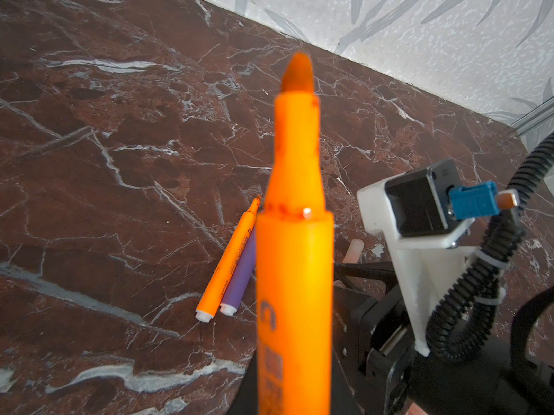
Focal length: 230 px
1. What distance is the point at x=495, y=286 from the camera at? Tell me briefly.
Looking through the camera, the point at x=495, y=286 is about 10.0 cm away.
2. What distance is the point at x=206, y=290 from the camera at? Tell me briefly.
Looking through the camera, the point at x=206, y=290 is about 20.2 cm away.
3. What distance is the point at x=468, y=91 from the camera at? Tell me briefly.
Looking through the camera, the point at x=468, y=91 is about 55.1 cm away.
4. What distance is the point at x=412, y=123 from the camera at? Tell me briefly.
Looking through the camera, the point at x=412, y=123 is about 43.3 cm away.
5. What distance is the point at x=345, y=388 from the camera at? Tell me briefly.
Looking through the camera, the point at x=345, y=388 is about 6.5 cm away.
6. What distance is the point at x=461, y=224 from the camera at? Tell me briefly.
Looking through the camera, the point at x=461, y=224 is about 10.7 cm away.
